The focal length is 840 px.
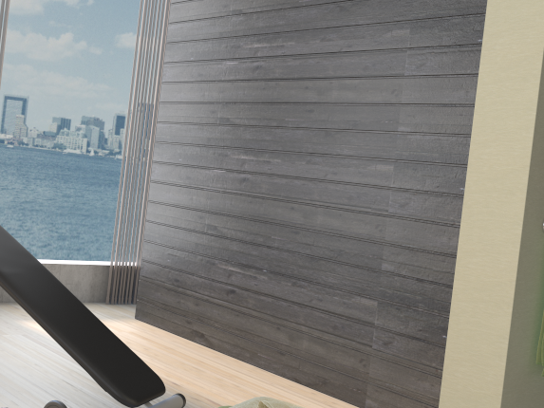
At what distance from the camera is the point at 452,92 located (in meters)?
3.61

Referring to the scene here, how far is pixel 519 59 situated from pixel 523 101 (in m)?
0.12

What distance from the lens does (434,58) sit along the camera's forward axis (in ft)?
12.1

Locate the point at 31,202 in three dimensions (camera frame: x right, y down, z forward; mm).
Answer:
(-9669, -54, 33410)

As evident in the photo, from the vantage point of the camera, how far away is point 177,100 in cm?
516

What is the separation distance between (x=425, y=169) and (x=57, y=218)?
31.4 metres

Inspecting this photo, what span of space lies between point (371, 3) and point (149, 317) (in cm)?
240

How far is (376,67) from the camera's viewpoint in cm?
394

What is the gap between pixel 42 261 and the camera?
219 inches

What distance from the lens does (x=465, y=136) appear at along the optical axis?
3.55 m

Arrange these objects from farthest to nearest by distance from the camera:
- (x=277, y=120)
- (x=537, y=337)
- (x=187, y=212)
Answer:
1. (x=187, y=212)
2. (x=277, y=120)
3. (x=537, y=337)

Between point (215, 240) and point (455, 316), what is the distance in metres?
2.46

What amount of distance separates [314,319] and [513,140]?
198cm

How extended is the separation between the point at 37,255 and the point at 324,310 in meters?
31.0

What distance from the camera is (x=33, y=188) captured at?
33.4 m

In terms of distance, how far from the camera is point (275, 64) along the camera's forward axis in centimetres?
449

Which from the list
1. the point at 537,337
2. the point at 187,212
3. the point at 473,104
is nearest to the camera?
the point at 537,337

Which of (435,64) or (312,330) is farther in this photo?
(312,330)

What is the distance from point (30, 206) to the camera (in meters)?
33.4

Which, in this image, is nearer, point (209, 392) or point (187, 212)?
point (209, 392)

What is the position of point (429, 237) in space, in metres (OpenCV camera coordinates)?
(0.67, 0.14, 3.65)

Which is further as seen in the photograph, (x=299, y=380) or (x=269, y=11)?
(x=269, y=11)

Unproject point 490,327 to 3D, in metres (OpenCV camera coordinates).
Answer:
(0.60, 0.34, 2.38)
